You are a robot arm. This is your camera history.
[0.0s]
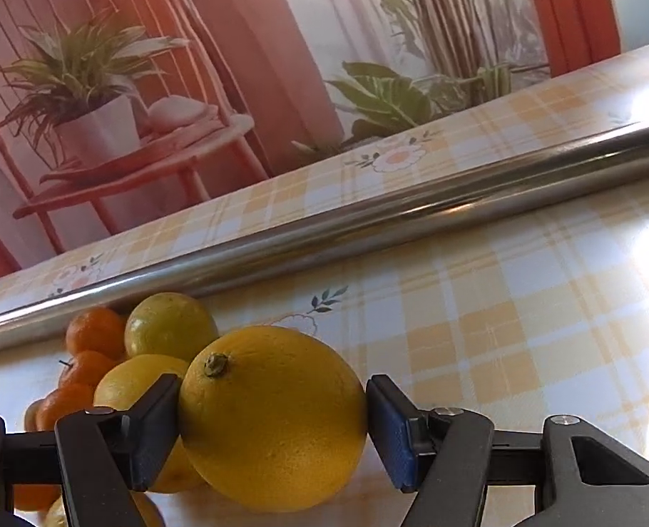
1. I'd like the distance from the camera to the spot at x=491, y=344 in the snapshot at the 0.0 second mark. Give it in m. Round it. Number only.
0.21
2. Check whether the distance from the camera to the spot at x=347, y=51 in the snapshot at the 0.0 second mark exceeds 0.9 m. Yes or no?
no
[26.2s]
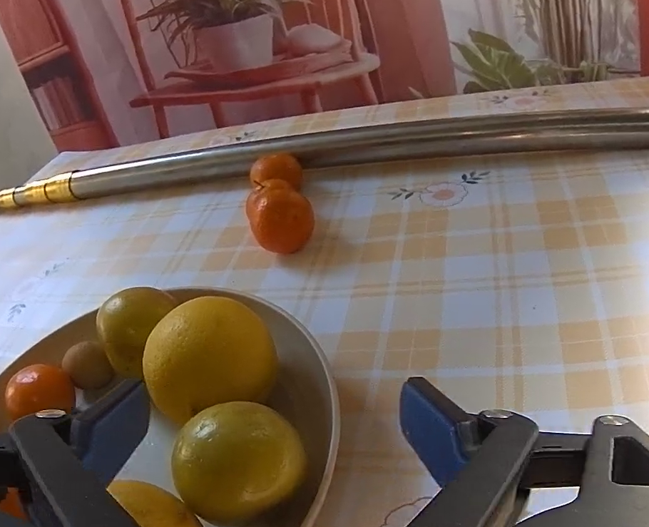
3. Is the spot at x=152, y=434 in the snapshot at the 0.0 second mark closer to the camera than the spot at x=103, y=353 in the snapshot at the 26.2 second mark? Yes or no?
yes
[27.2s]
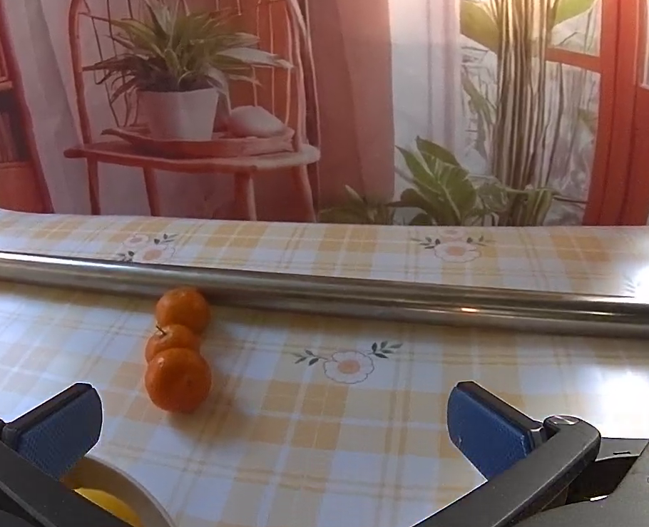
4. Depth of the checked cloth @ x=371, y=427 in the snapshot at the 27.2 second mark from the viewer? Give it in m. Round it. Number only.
0.29
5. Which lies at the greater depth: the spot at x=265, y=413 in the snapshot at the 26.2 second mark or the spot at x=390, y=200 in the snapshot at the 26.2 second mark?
spot at x=390, y=200 in the snapshot at the 26.2 second mark
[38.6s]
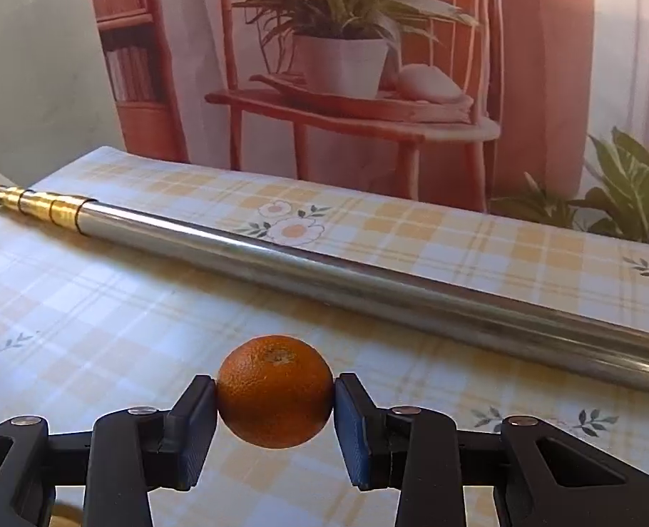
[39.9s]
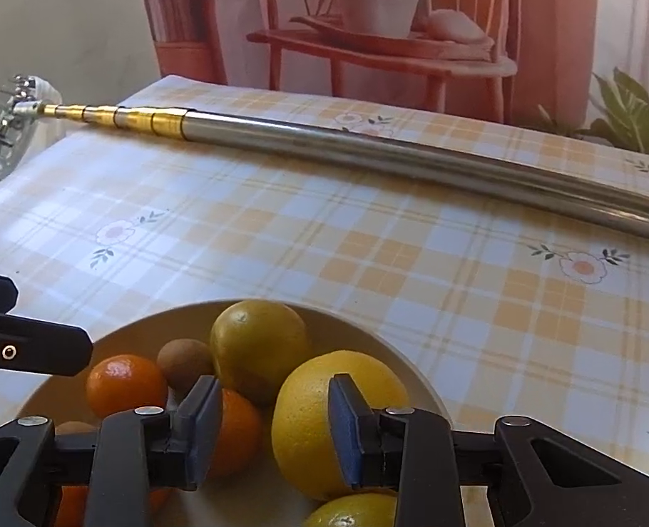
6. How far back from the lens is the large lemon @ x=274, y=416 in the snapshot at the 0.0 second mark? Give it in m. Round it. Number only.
0.12
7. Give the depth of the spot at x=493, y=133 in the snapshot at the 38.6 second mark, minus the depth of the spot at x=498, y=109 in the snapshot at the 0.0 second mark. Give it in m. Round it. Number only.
0.27
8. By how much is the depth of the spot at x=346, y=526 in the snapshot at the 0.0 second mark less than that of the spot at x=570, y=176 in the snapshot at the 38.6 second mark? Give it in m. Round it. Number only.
0.44
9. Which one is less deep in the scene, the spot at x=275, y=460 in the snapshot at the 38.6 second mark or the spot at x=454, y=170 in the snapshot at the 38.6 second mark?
spot at x=275, y=460 in the snapshot at the 38.6 second mark
